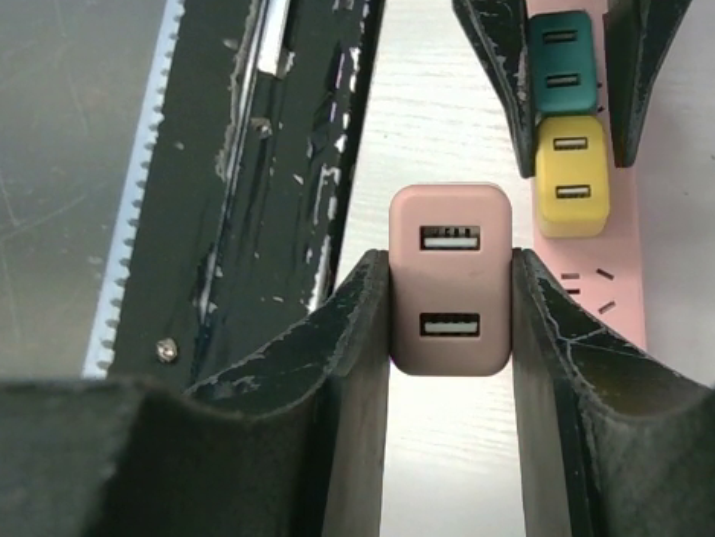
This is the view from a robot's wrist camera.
**Question:** If something struck the pink power strip at <593, 264> on its right as seen in the photo, would the pink power strip at <593, 264> move toward the edge or the middle of the frame?
a: the edge b: the middle
**Answer:** b

**Question:** Which of the pink power strip at <593, 264> or the yellow plug at <572, 165> survives longer if the picture is cropped downward from its top?
a: the pink power strip b: the yellow plug
**Answer:** a

**Question:** Where should a highlight box go to cover the yellow plug at <572, 165>, right or left?
a: right b: left
**Answer:** a

